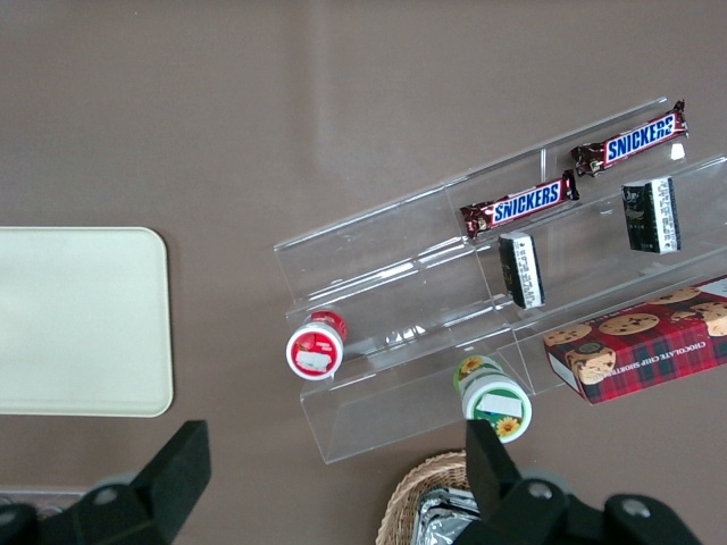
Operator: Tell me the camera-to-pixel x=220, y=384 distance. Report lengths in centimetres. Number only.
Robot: 59.6
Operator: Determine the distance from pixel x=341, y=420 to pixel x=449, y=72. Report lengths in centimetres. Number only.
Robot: 42.8
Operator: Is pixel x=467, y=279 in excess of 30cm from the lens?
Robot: Yes.
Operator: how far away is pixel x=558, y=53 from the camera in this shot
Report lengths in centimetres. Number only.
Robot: 53.0
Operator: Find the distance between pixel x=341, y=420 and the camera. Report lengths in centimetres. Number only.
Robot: 51.8
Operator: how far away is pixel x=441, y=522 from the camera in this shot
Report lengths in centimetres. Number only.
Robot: 52.9
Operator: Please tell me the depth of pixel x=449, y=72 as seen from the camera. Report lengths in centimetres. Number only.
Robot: 53.7
